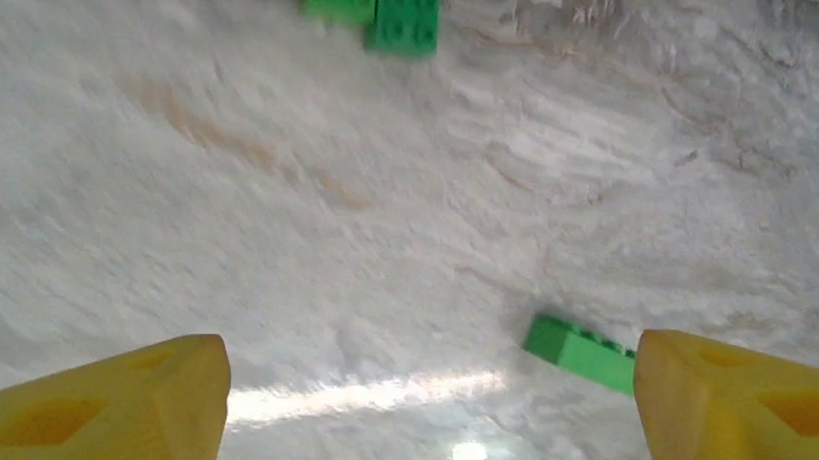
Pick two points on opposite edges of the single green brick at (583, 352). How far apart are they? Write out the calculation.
True size: about 2.4 cm
Edges: (575, 373), (593, 332)
Size in pixels = sqrt((593 - 575)^2 + (373 - 332)^2) = 45 px
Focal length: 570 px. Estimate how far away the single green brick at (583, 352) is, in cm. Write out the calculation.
Distance = focal length * true size / size in pixels = 570 * 2.4 / 45 = 30.4 cm
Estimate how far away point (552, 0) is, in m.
0.33
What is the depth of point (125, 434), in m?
0.06
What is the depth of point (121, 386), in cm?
7.1
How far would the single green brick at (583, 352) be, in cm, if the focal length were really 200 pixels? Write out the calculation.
Distance = focal length * true size / size in pixels = 200 * 2.4 / 45 = 10.7 cm
